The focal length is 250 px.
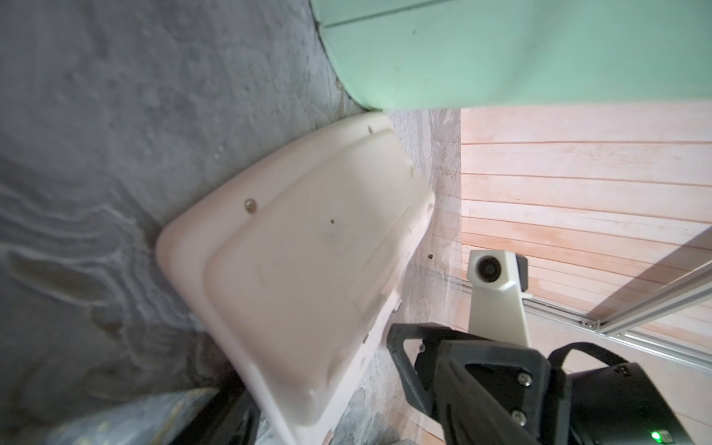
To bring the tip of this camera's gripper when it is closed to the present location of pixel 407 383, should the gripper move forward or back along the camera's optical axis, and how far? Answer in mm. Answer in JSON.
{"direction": "forward", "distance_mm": 82}

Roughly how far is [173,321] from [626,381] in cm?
27.7

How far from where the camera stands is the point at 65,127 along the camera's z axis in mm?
44

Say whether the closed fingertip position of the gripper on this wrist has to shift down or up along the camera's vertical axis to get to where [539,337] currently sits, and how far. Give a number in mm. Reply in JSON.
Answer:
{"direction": "down", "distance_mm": 262}

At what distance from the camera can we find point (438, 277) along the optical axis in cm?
38.5

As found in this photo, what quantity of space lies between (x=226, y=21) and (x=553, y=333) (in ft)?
3.29

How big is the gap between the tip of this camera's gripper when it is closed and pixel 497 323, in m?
0.15

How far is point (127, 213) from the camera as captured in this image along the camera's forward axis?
2.12 inches

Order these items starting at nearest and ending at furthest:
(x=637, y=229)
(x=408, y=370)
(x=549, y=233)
(x=408, y=370) < (x=637, y=229) < (x=549, y=233)

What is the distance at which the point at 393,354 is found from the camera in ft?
0.55

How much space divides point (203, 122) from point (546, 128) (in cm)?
39.9

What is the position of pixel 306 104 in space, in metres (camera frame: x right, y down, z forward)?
(-0.016, -0.042, 0.091)

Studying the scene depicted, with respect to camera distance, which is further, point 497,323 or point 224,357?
point 497,323

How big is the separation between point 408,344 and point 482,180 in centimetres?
35.5

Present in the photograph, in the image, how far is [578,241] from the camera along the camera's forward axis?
495 millimetres

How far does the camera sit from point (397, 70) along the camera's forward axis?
8.8 centimetres

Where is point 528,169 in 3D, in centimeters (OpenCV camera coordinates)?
(28.0, -8.6, 38.9)

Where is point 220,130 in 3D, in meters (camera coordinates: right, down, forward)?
(-0.035, -0.024, 0.067)

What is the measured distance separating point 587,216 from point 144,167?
1.953 feet

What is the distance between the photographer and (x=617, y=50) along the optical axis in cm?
6.0

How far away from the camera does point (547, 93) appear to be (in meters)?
0.08

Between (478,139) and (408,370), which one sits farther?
(478,139)

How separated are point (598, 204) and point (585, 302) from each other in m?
0.43

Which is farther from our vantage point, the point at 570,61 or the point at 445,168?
the point at 445,168

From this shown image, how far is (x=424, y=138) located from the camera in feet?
0.68

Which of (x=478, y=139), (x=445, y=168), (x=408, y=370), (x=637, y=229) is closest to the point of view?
(x=408, y=370)

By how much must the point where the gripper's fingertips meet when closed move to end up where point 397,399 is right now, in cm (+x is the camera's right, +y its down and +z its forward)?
(6.0, 15.1, 21.8)
